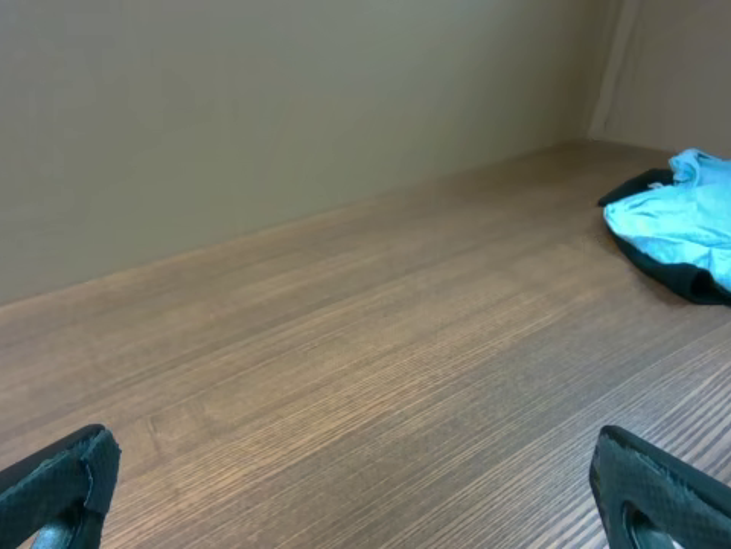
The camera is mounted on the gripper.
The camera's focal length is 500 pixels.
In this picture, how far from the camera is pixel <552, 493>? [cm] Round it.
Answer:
29 cm
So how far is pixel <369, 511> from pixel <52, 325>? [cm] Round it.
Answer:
38 cm
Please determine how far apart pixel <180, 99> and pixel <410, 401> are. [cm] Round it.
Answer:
41 cm
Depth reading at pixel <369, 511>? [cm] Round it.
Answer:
28 cm
